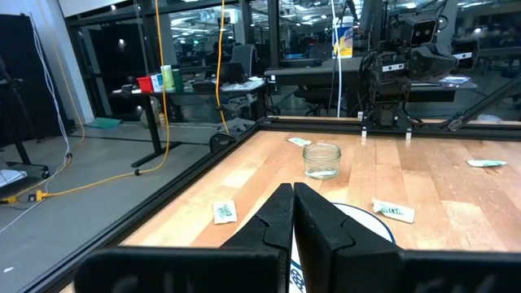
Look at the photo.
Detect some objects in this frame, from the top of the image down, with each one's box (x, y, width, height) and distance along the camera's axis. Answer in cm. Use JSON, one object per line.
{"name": "black office chair", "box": [231, 45, 26, 33], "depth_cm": 299.8}
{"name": "black desk", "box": [265, 57, 212, 51], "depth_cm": 104.8}
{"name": "black desk", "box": [280, 59, 42, 9], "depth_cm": 113.7}
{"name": "green bottle", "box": [161, 65, 13, 26], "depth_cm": 235.3}
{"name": "green bottle", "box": [172, 65, 12, 28], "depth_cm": 241.5}
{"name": "red container", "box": [137, 77, 16, 16], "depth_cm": 249.1}
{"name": "black desk", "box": [0, 81, 50, 98], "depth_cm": 264.7}
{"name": "black desk", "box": [111, 83, 156, 85], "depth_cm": 262.1}
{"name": "clear glass jar", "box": [303, 143, 38, 37], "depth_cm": 48.3}
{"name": "white packet", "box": [466, 160, 40, 7], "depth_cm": 51.1}
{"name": "white packet", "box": [372, 199, 43, 25], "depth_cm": 39.0}
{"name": "white packet", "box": [213, 200, 24, 24], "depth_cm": 41.8}

